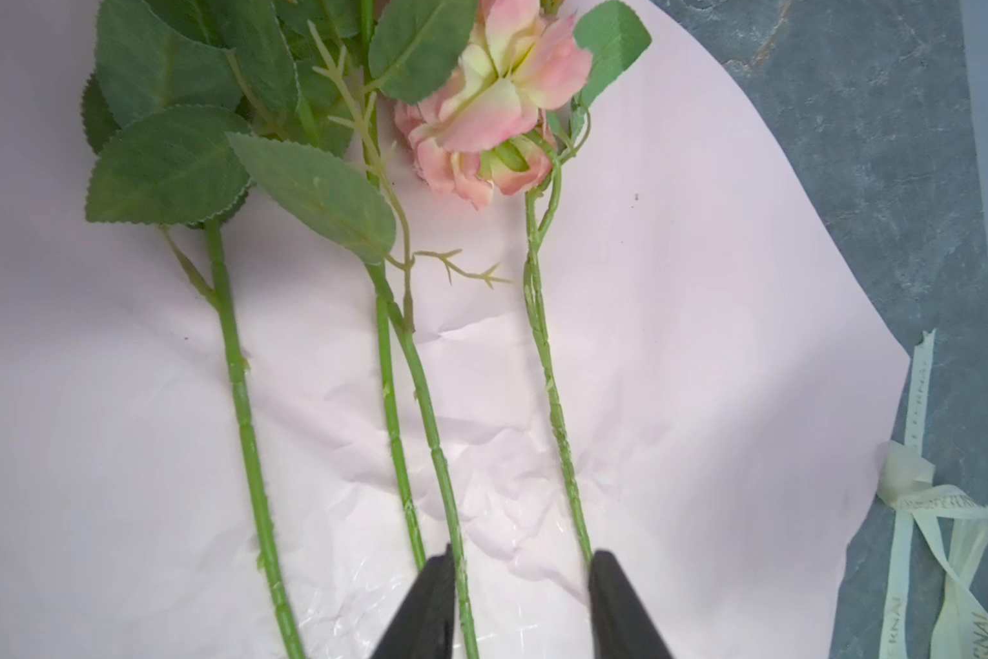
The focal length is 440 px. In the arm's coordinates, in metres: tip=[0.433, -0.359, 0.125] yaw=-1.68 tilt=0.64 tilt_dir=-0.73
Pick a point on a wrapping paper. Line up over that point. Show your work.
Wrapping paper: pixel (76, 599)
Spot straight below the gripper: (415, 470)
Offset right in the image ≈ -0.111 m
Offset up in the image ≈ -0.029 m
Image right, in the arm's axes = (cos(yaw), sin(yaw)) = (cos(-1.68), sin(-1.68)) = (-0.109, -0.994)
Image up, in the arm's axes = (-sin(yaw), cos(yaw)) = (0.994, -0.109)
Move = offset right × image right + offset up × image up = -0.111 × (-0.109, -0.994) + (-0.029) × (0.994, -0.109) = (-0.017, 0.113) m
Target = tip + move = (0.433, -0.359) + (-0.017, 0.113) = (0.416, -0.246) m
Distance to move = √((-0.017)² + 0.113²) = 0.114 m
Lined up before the move (within 0.02 m)? 0.114 ≥ 0.02, so no
